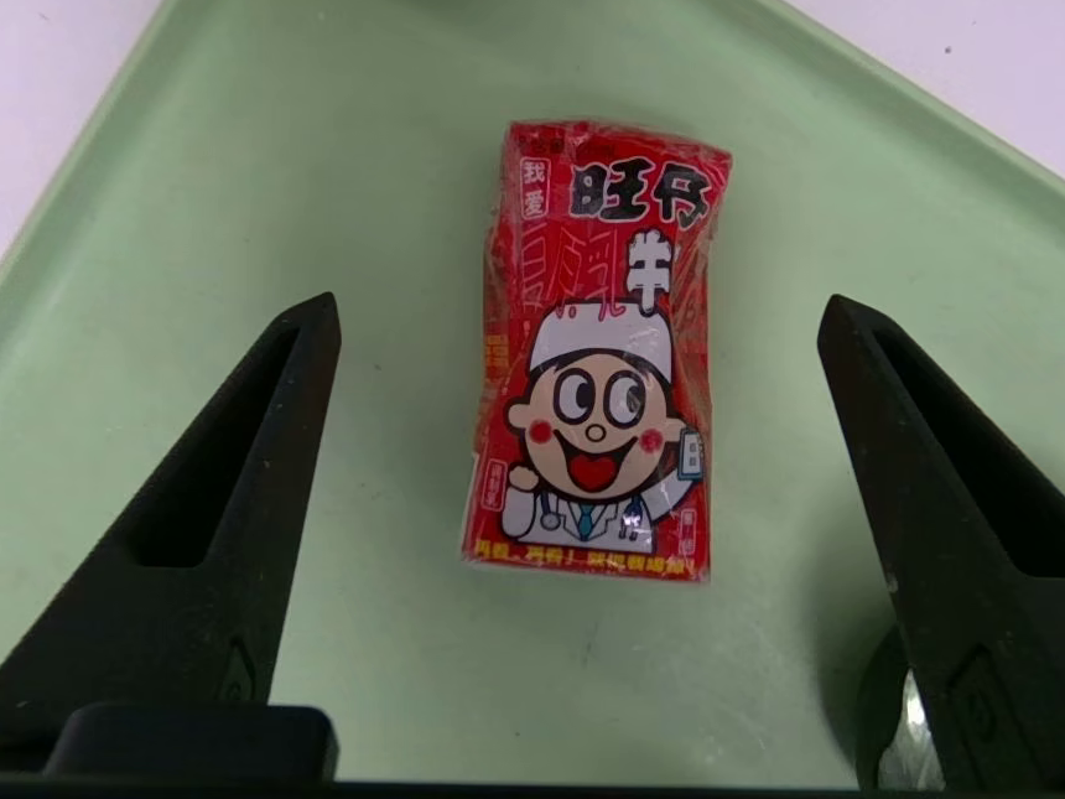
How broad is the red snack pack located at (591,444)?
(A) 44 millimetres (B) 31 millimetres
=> (A)
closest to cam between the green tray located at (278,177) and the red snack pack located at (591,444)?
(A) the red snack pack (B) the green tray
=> (A)
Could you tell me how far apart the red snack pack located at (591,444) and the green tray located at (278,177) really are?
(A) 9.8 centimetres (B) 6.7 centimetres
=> (A)
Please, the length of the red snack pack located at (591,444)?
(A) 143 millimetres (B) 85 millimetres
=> (B)
